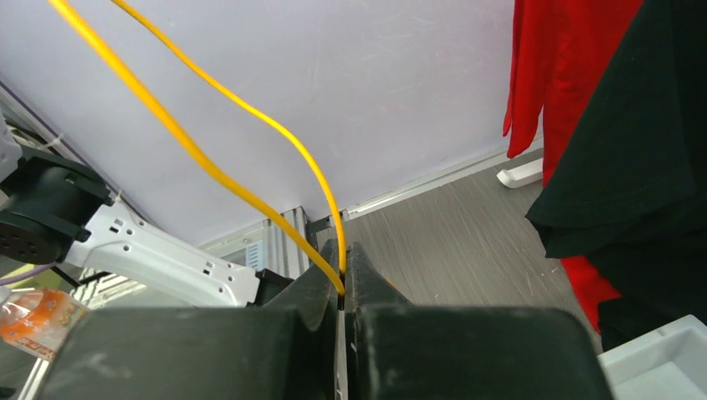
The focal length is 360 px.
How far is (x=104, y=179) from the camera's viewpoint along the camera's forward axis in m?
0.65

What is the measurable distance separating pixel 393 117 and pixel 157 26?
0.41 meters

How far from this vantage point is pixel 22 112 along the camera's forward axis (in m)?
0.54

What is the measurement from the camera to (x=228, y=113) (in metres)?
0.62

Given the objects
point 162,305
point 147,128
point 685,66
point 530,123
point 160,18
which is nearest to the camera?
point 685,66

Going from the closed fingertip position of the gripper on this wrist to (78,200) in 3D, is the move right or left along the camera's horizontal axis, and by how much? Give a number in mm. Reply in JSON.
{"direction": "left", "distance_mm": 262}

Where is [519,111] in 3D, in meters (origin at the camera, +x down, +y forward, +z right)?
(-0.123, 0.473, 0.225)

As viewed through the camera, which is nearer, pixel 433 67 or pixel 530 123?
pixel 530 123

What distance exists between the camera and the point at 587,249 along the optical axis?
27.0 cm

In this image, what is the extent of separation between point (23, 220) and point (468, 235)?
55.4cm

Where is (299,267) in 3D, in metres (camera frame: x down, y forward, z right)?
(0.114, 0.657, -0.090)

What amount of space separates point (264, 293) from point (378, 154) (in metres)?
0.39

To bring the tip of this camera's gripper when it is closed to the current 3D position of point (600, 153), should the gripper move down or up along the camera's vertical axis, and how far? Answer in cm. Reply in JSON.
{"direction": "up", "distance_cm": 5.1}

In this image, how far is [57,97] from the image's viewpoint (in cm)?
55.2

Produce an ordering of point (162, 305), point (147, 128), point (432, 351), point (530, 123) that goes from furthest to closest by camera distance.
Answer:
point (162, 305) > point (147, 128) > point (530, 123) > point (432, 351)

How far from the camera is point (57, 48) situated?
51.1cm

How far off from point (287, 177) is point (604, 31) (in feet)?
1.78

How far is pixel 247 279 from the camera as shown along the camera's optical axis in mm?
438

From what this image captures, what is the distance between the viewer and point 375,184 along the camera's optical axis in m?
0.78

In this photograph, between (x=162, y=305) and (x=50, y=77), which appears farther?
(x=162, y=305)

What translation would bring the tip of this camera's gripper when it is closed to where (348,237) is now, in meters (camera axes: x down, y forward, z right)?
(0.044, 0.523, 0.001)

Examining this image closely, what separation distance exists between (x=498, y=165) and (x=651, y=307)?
338 mm

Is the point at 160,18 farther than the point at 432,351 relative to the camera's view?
Yes

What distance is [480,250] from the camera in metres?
0.56

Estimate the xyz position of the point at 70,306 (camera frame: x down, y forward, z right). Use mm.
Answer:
(175, 614, -480)

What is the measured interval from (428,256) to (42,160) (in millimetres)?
504

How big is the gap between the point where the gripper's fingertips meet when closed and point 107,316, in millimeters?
117
